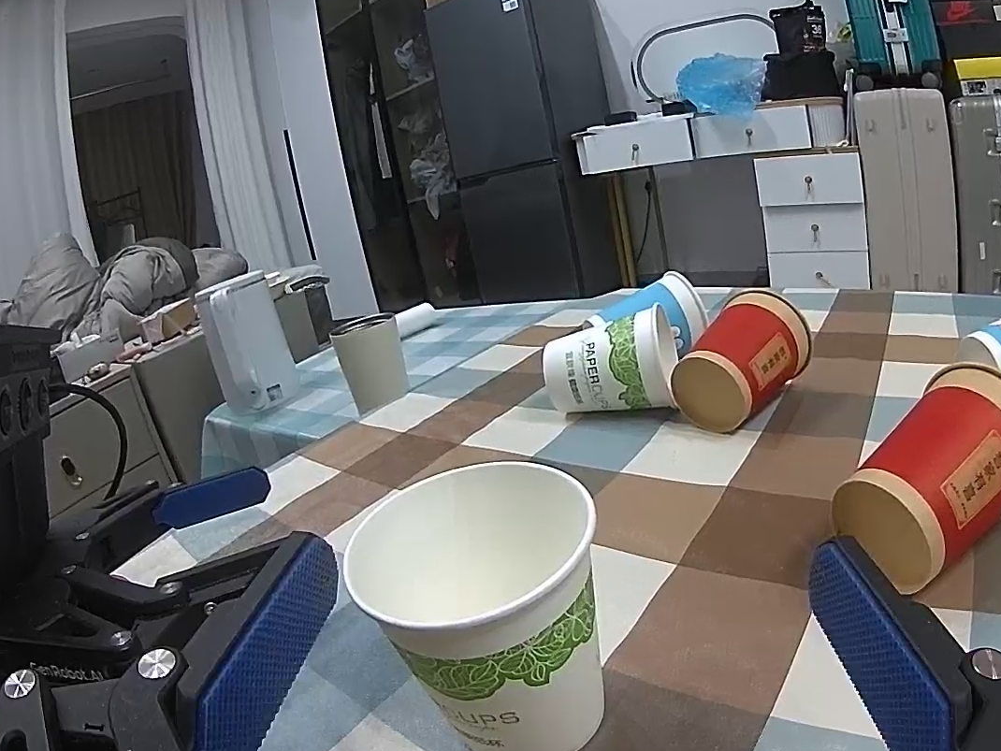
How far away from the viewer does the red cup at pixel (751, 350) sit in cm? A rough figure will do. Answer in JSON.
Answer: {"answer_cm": 33}
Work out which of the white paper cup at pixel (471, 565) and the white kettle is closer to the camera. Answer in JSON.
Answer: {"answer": "white paper cup"}
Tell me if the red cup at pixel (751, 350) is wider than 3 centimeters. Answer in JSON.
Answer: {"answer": true}
